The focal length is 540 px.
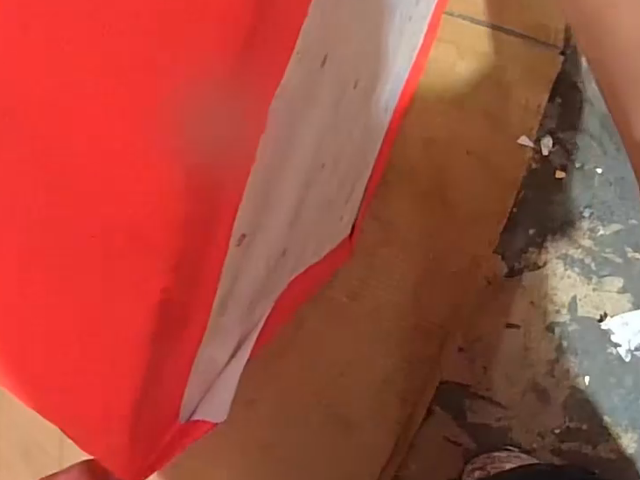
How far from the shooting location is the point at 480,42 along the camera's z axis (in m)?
0.435

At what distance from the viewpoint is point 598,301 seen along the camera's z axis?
43.8cm

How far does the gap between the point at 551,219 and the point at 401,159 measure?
0.145m

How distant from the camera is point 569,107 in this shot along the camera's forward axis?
42.5cm

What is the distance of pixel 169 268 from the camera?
0.447 ft

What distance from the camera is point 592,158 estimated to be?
0.423 m

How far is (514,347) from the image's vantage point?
18.21 inches

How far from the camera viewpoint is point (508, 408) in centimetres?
47.1

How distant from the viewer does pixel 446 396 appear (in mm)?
488

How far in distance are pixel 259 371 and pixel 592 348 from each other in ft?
1.063

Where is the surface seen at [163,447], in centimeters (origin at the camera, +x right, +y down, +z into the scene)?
(-5.3, 7.0, 16.6)

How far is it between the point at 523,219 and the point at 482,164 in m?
0.060

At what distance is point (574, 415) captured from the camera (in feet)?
1.494

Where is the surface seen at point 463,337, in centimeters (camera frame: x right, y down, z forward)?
(13.1, 8.9, 47.5)

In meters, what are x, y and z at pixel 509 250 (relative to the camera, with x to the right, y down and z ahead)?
(0.167, 0.010, 0.454)
